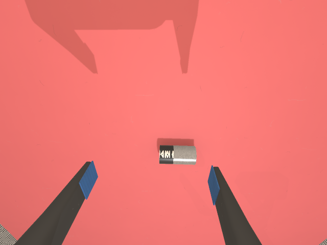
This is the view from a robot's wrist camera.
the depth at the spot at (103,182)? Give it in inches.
About 11 in
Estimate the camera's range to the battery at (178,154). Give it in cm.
About 20 cm
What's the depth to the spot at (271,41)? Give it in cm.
About 15 cm
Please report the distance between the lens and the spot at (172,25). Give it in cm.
About 15 cm
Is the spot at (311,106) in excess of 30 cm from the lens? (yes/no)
No
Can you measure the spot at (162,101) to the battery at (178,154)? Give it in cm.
About 7 cm
